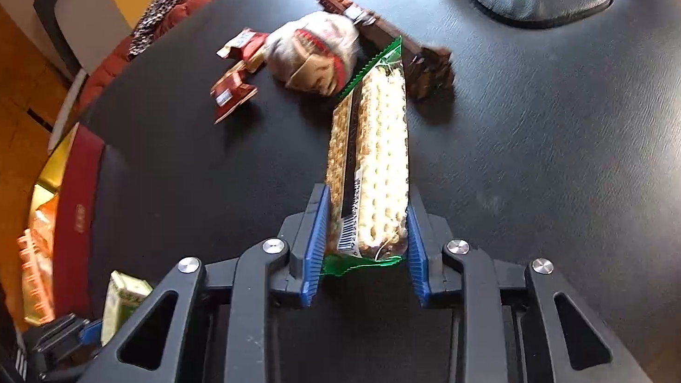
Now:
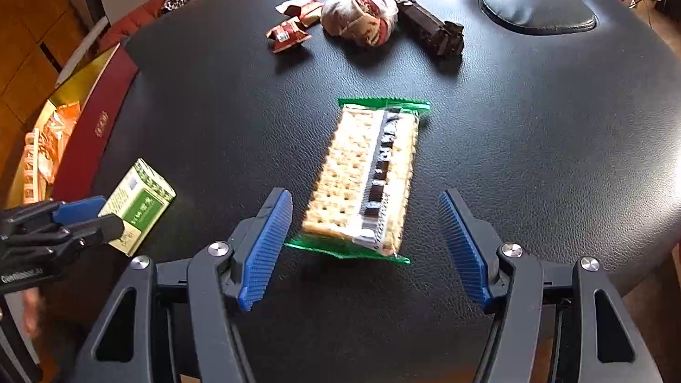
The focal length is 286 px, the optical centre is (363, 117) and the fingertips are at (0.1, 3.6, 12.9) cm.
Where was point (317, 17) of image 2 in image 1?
[262, 59]
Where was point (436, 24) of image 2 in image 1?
[410, 50]
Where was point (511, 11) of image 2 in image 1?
[509, 1]
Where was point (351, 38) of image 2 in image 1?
[301, 90]
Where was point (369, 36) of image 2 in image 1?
[322, 86]
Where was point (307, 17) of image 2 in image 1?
[251, 60]
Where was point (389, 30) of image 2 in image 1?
[349, 67]
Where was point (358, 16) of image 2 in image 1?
[301, 62]
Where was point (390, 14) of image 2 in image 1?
[347, 45]
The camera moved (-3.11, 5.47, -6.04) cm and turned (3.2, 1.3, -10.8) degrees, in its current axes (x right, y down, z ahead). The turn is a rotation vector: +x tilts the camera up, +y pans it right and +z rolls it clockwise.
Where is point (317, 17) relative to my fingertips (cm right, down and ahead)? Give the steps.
Match in image 1: (262, 59)
Lens distortion: small
With the camera's turn undone = (262, 59) rotated by (-3.2, -1.3, 10.8) degrees = (267, 57)
Disparity in x = 267 - 317 = -50 px
Pixels from centre = 267 - 363 = -96 px
Depth = (focal length × move right - pixels from centre × move ahead) / disparity = (286 × (-3.11) - (-96) × (-6.04)) / (-50) = (-889.46 - 579.84) / (-50) = -1469.3 / (-50) = 29.4 cm
Right of the camera ≈ -5.0 cm
Down from the camera ≈ -10.9 cm
Offset = (right, down, depth) - fingertips = (-5.0, -10.9, 29.4) - (0.1, 3.6, 12.9) = (-5.1, -14.5, 16.5) cm
Between the fingers? no
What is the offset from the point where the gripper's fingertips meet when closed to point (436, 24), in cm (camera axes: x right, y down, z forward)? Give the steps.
Match in image 1: (410, 50)
Lens distortion: too large to triangulate
Estimated depth ≈ 22.9 cm
Right of the camera ≈ 6.2 cm
Down from the camera ≈ -8.0 cm
Offset = (right, down, depth) - fingertips = (6.2, -8.0, 22.9) - (0.1, 3.6, 12.9) = (6.1, -11.6, 10.0) cm
Between the fingers? no
